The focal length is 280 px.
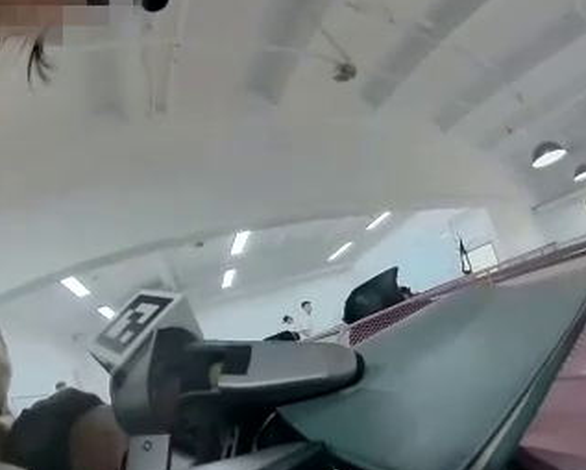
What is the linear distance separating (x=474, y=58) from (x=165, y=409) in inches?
169.44

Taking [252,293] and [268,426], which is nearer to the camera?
[268,426]

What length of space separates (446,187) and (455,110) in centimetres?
123.1

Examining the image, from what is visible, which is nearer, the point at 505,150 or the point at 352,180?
the point at 352,180

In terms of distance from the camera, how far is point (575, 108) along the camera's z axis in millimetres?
3092

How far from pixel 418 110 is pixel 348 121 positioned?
118.3cm

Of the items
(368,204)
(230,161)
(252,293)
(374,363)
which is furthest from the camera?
(252,293)

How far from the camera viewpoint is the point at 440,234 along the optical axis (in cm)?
507.3

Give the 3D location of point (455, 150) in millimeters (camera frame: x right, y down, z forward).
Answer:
(2622, -1595, 4326)

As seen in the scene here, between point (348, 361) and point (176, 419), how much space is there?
10.9 cm

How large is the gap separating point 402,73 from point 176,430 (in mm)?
4036

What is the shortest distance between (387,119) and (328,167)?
1.33 metres

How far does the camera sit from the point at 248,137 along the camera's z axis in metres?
3.09

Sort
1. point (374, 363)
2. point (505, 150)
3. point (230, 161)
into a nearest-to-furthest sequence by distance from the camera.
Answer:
point (374, 363), point (230, 161), point (505, 150)

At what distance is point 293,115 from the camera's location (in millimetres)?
3346

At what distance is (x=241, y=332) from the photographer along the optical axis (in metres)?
5.86

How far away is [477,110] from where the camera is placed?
3724 mm

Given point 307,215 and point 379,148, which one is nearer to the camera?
point 307,215

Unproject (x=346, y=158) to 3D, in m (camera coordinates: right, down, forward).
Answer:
(0.615, -0.958, 3.530)

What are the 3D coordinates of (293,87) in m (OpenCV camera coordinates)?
(-0.081, -1.646, 3.260)

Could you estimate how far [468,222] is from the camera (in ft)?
15.76

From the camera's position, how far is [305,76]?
10.409ft

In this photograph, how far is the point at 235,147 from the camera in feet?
9.89
